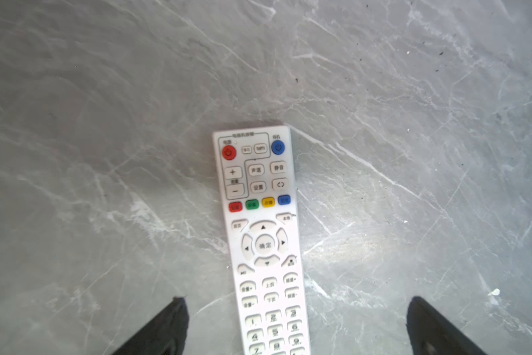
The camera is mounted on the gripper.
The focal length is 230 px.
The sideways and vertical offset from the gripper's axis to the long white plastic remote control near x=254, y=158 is 27 mm left and 34 mm up.
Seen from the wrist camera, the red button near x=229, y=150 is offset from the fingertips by 41 mm left.
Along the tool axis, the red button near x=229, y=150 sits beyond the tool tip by 72 mm.
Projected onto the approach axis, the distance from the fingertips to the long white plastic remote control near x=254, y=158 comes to 75 mm.
